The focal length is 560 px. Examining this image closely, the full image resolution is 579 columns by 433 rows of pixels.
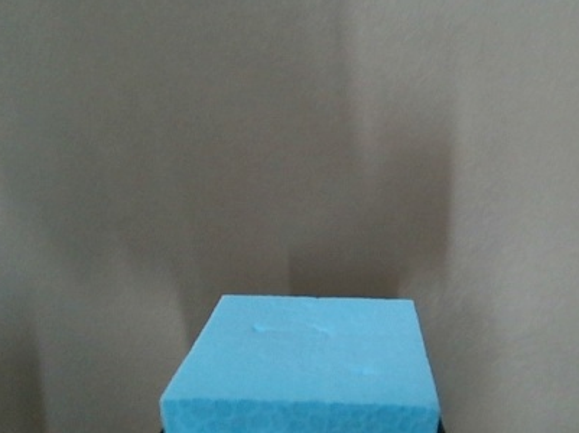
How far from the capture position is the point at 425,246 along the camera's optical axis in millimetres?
183

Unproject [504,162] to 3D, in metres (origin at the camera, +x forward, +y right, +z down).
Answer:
(0.174, 0.069, -0.017)

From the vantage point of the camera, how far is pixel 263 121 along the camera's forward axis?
0.18 meters

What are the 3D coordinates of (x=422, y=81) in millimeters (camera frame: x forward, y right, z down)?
(172, 41, -42)

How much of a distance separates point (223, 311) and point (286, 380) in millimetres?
41

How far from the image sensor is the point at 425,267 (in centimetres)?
18.5

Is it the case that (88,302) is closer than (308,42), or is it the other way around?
(308,42)

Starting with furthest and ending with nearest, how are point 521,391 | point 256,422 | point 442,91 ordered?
point 521,391
point 442,91
point 256,422

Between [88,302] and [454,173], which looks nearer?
[454,173]

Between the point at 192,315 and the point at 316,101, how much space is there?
8.4cm

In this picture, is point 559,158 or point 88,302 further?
point 88,302

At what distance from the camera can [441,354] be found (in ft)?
0.63

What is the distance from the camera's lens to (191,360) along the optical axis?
132 mm

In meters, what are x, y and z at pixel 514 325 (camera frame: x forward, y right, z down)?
(0.186, 0.078, 0.038)

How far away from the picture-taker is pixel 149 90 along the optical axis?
18.1cm

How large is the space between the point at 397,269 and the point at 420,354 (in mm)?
54

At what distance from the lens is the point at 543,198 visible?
0.576 ft

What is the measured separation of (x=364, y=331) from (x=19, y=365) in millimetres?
134

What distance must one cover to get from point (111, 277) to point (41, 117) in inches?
2.23

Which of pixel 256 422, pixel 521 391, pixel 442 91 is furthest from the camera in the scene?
pixel 521 391

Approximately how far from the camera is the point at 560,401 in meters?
0.19

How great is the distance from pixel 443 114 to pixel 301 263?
67 mm

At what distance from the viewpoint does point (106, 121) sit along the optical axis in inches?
7.28
